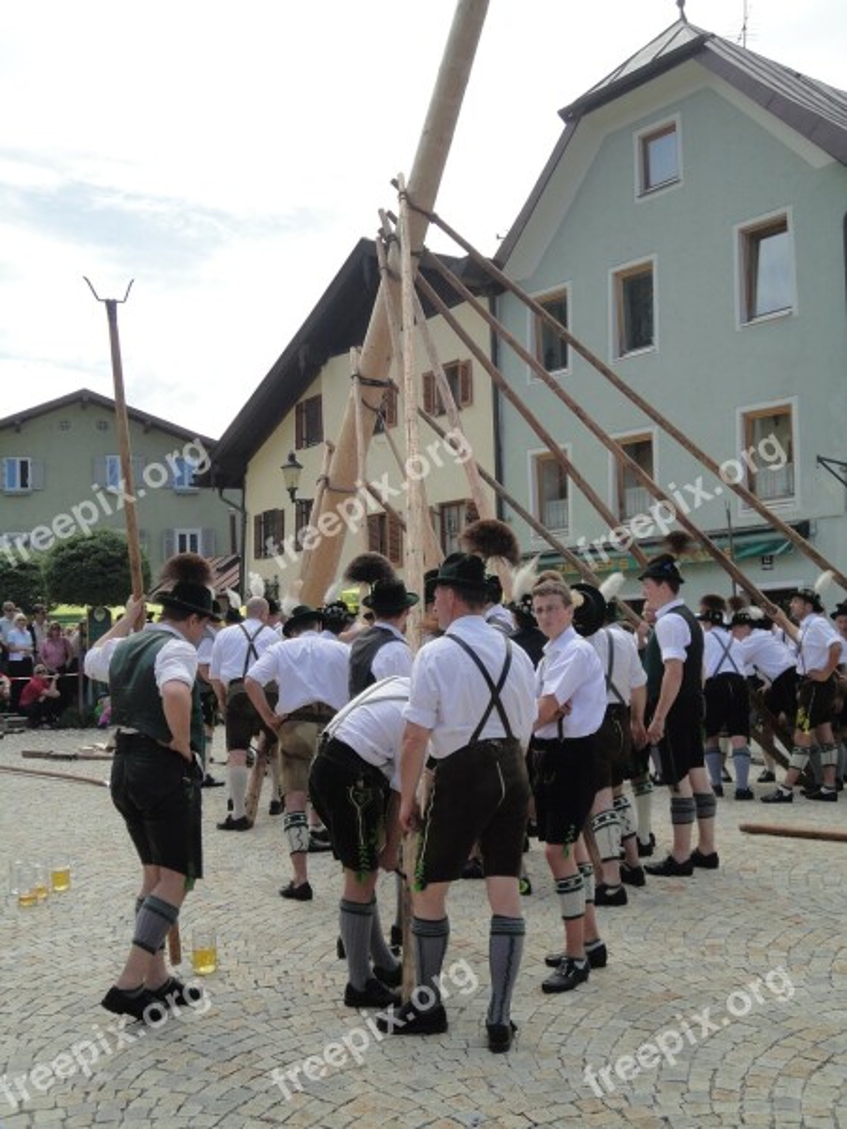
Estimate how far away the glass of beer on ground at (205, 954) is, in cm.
548.6
